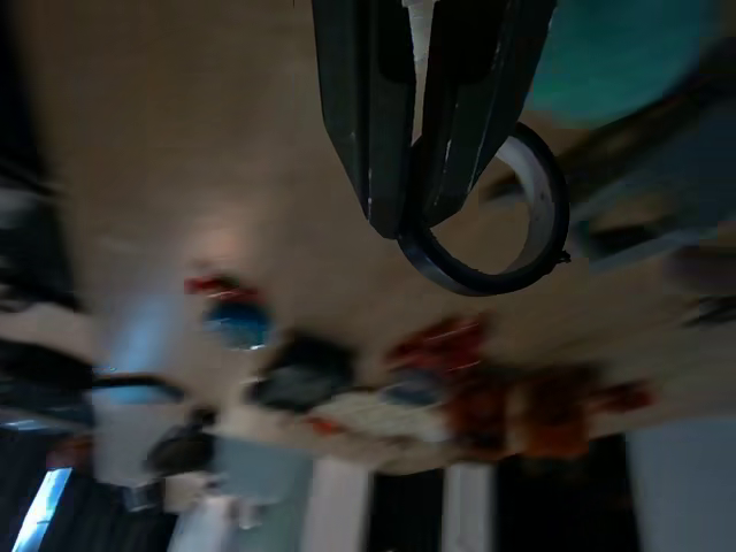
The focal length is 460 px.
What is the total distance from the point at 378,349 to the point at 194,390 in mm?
449

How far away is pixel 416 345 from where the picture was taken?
0.481 m

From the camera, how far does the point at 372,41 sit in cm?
6.1

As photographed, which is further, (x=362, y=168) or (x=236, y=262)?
(x=236, y=262)

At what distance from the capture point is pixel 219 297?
44.1 centimetres

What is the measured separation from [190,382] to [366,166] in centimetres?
78.5

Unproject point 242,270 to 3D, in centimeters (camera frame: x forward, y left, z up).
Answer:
(39.6, 11.0, 1.1)

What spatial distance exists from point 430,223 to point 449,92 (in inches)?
1.15

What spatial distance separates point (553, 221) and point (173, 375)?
784 mm

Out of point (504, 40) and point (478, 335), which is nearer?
point (504, 40)

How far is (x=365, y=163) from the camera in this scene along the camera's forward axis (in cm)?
7.6

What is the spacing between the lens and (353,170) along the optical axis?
0.261ft

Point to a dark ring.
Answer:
(490, 212)

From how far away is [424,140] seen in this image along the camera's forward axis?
0.273 ft

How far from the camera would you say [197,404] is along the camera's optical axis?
842 mm

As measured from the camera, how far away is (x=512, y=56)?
64 mm

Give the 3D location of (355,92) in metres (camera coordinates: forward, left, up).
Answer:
(0.066, 0.002, 0.028)

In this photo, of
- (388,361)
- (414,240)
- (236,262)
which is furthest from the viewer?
(388,361)
